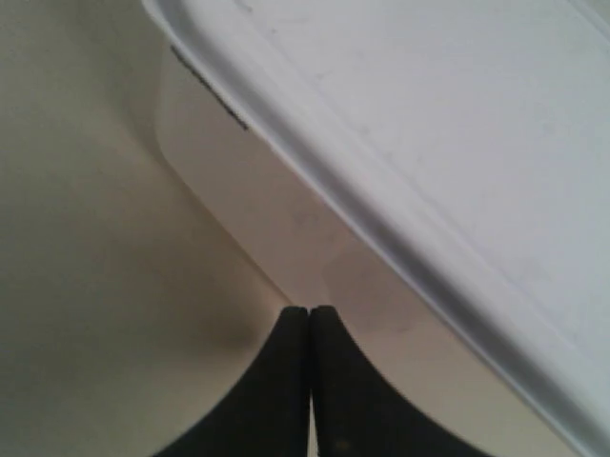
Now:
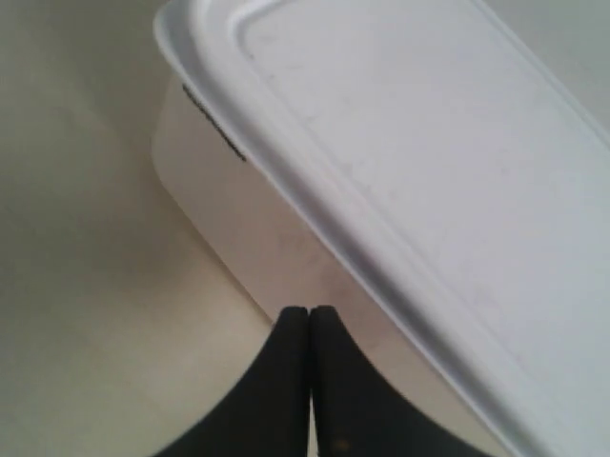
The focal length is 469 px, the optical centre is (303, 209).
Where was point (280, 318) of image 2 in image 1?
on the gripper
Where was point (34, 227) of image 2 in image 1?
[98, 168]
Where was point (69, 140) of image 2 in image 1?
[124, 86]
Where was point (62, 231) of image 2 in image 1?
[124, 173]
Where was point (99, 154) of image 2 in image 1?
[153, 100]
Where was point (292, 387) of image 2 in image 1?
on the gripper
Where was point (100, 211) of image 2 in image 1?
[158, 154]
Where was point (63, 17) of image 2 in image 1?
out of view
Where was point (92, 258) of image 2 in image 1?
[154, 198]
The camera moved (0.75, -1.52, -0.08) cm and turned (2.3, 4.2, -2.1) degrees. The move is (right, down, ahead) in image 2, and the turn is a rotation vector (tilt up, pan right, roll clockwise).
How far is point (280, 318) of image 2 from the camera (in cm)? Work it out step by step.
Match in image 1: it moves with the camera, so can't triangulate
Depth by eye ~ 10.8 cm
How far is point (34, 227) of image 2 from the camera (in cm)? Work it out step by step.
Match in image 1: (98, 168)
Lens distortion: small
Without the rotation = (98, 168) rotated by (-2.3, -4.2, 2.1) degrees = (58, 177)
Shift in y = 177 - 227 = -50 px
Pixels from centre = 177 - 209 = -32 px
Depth = (focal length * move down - pixels from centre * move ahead) / shift = (469 * (-1.52) - (-32) * (-0.08)) / (-50) = (-712.88 - 2.56) / (-50) = -715.44 / (-50) = 14.3 cm
